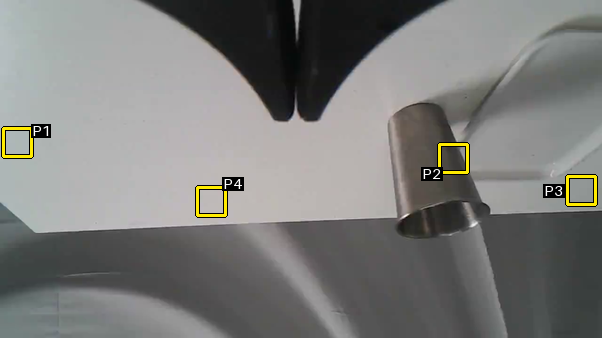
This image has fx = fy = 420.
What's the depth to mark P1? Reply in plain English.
It's roughly 0.455 m from the lens.
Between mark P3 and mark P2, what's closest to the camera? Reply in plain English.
mark P2
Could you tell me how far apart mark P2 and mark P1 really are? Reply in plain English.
About 0.455 m, straight-line.
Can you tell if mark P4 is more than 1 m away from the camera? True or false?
False.
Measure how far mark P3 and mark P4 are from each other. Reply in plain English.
Looks like 0.557 m.
